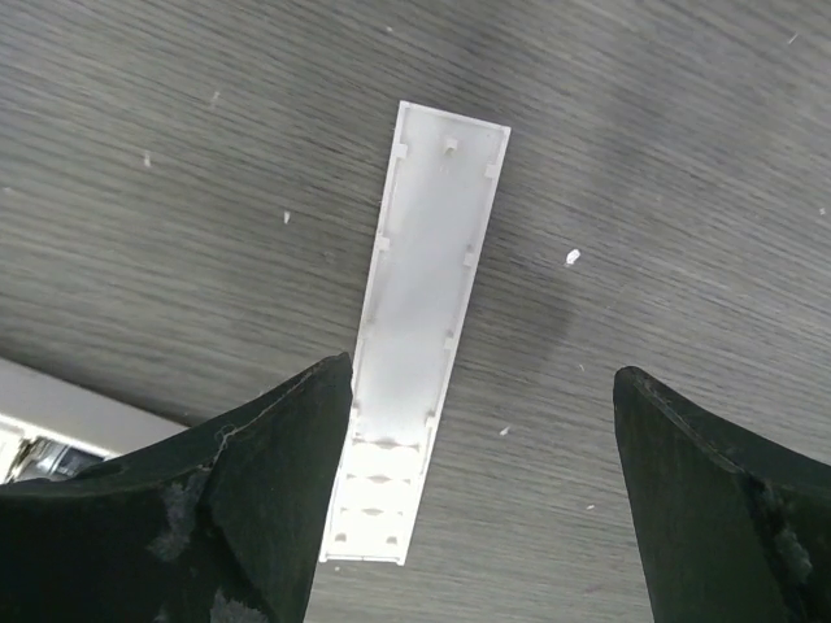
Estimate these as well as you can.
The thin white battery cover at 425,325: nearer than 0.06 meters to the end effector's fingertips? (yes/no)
yes
